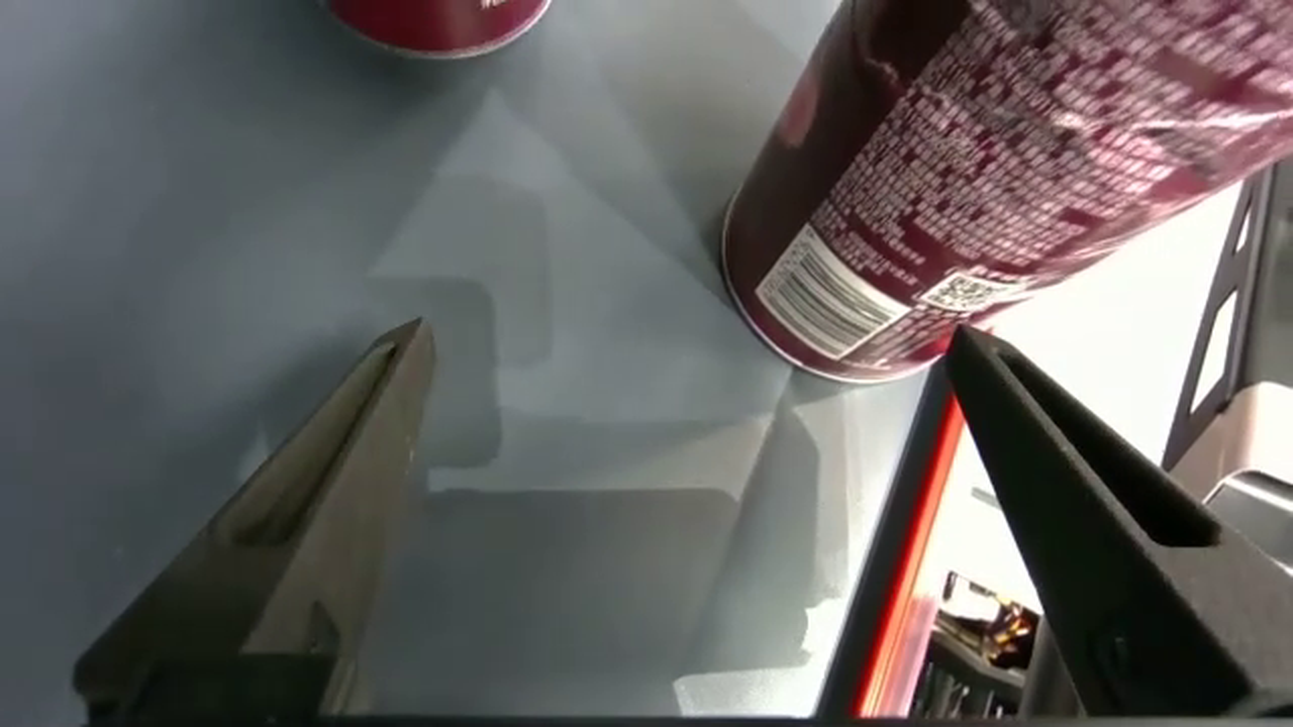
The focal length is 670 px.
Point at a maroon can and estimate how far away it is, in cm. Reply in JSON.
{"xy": [1003, 130], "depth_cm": 8.9}
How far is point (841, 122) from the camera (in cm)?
11.0
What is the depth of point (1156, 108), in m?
0.078
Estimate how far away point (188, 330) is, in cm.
15.2
